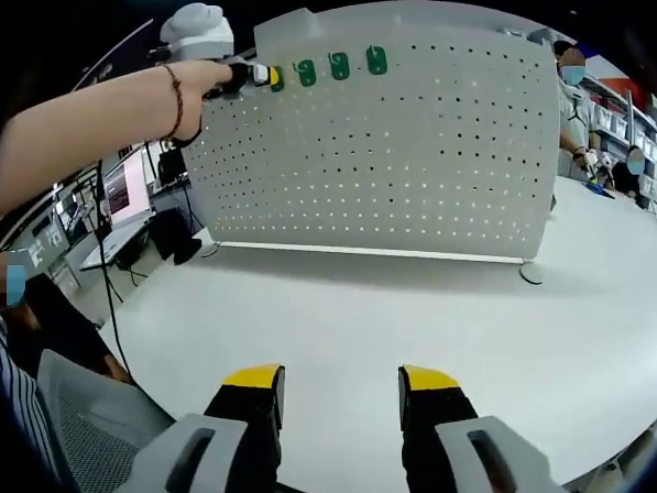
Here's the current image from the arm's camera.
[request] Depth ordering question: the spot at pixel column 441, row 133 in front of the spot at pixel column 302, row 222 relative to the camera?
[reply] yes
[request] Depth ordering question: the spot at pixel column 390, row 61 in front of the spot at pixel column 351, row 417 relative to the camera?
[reply] no
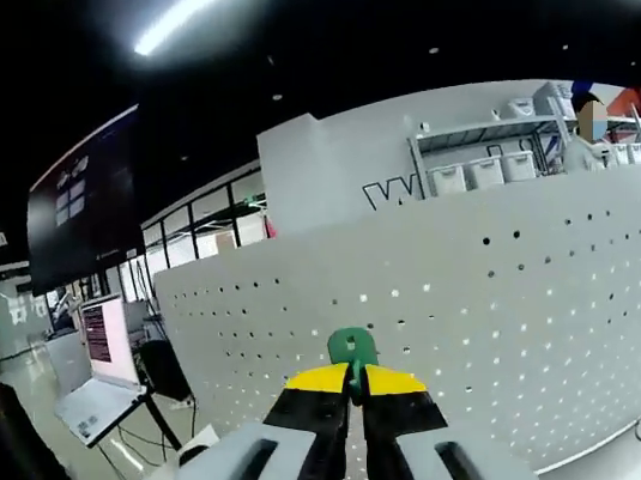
[request] Depth ordering question: the spot at pixel column 413, row 151 in front of the spot at pixel column 540, row 222 relative to the camera?
[reply] no
[request] Depth ordering question: the spot at pixel column 151, row 243 in front of the spot at pixel column 259, row 293 relative to the camera?
[reply] no
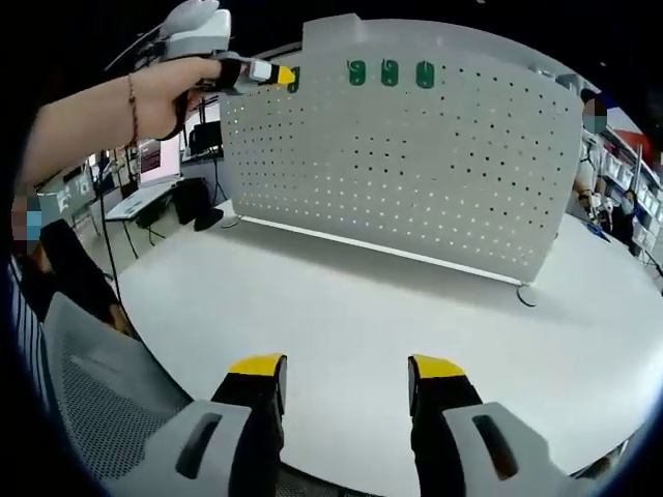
[request] Depth ordering question: the spot at pixel column 525, row 270 in front of the spot at pixel column 285, row 77 relative to the camera?
[reply] no
[request] Depth ordering question: the spot at pixel column 178, row 122 in front of the spot at pixel column 240, row 176 relative to the camera?
[reply] yes
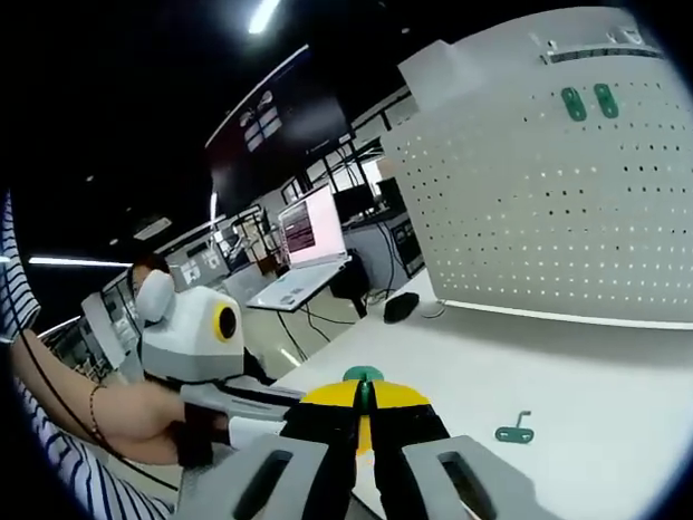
[request] Depth ordering question: the spot at pixel column 289, row 319 in front of the spot at pixel column 440, row 300 relative to the camera?
[reply] no
[request] Depth ordering question: the spot at pixel column 381, row 249 in front of the spot at pixel column 493, row 371 relative to the camera?
[reply] no
